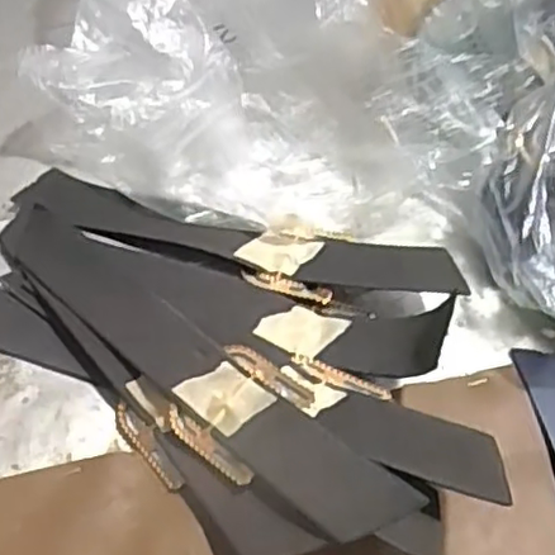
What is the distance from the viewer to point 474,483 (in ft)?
0.95

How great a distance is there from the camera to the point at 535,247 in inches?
14.04

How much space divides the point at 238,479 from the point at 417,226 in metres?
0.19

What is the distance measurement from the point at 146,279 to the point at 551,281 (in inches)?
7.22

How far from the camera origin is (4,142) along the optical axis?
0.44 meters

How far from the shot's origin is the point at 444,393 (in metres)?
0.36

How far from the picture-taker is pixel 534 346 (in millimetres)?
379

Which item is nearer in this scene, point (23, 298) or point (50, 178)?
point (23, 298)

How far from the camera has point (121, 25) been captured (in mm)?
430

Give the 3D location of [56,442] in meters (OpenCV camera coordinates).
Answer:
(-0.096, 0.072, 0.326)

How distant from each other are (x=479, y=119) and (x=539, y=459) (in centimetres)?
16.6

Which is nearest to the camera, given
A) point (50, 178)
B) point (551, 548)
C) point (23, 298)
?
point (551, 548)

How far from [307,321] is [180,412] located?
3.25 inches

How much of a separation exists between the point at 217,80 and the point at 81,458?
20.6 cm

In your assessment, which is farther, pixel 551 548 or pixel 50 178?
pixel 50 178

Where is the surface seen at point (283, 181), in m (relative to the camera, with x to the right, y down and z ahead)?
(0.002, -0.051, 0.422)

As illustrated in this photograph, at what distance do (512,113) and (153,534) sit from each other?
10.32 inches

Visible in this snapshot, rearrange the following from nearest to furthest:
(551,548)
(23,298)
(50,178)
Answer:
(551,548) → (23,298) → (50,178)

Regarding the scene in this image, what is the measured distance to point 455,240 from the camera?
41.4 cm

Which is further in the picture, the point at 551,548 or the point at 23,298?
the point at 23,298

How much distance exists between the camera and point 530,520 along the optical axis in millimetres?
327

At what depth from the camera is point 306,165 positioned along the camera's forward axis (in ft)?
1.42

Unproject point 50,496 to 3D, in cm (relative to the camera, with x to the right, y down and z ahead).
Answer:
(-9.4, 9.1, 31.0)
